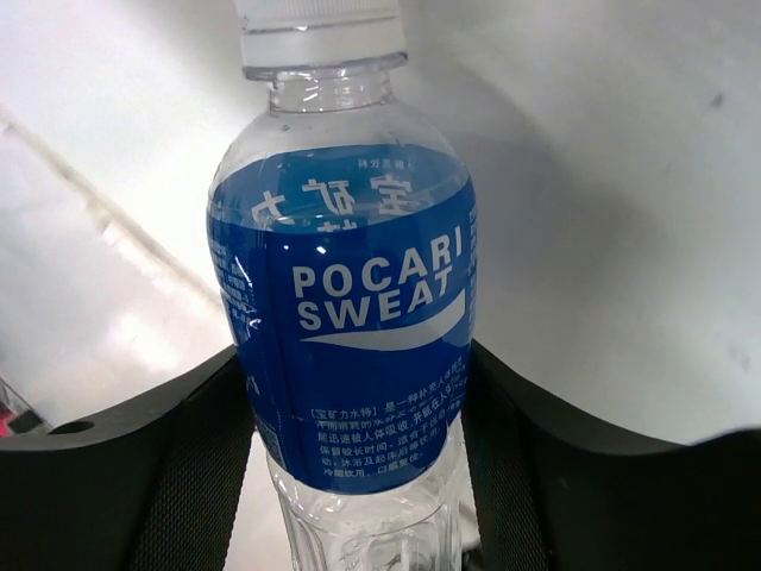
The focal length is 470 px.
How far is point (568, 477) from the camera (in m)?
0.061
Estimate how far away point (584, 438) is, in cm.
7.1
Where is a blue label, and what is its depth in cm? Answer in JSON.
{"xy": [347, 274], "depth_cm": 7.8}
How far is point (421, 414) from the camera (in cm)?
9.7
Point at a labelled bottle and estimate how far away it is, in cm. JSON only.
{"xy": [341, 219], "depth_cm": 7.8}
